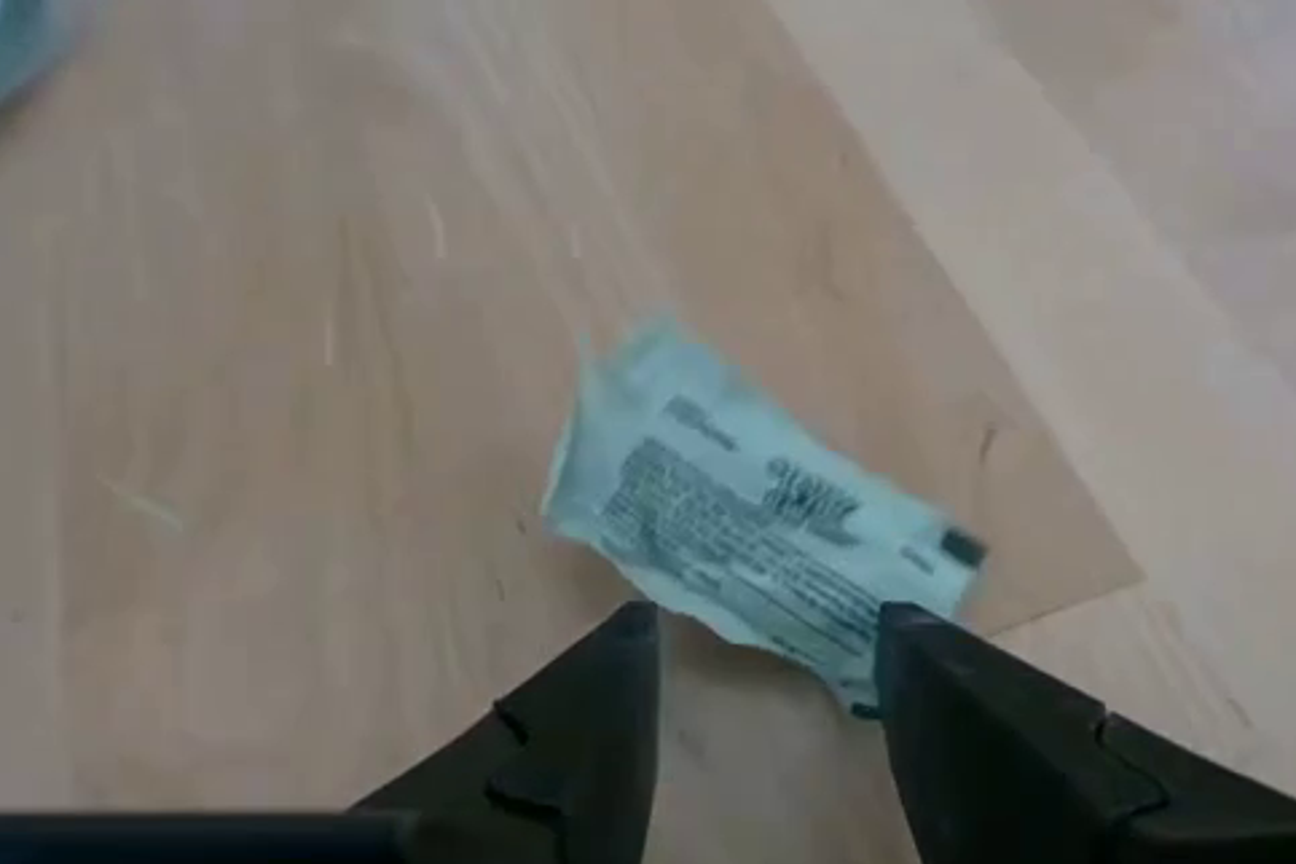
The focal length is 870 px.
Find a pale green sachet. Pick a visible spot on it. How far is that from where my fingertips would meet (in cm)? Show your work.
Where the fingertips would meet: pixel (767, 637), depth ≈ 10.9 cm
Pale green sachet: pixel (768, 540), depth ≈ 11.0 cm
Forward = object depth - fingertip depth = 11.0 - 10.9 = 0.1 cm
Right of the fingertips ≈ 0.0 cm
Down from the fingertips ≈ -1.2 cm
Distance = sqrt(forward^2 + right^2 + down^2) = sqrt(0.1^2 + 0.0^2 + (-1.2)^2) = 1.2 cm
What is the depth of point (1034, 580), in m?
0.120
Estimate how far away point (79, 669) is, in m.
0.103
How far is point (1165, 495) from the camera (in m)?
0.129
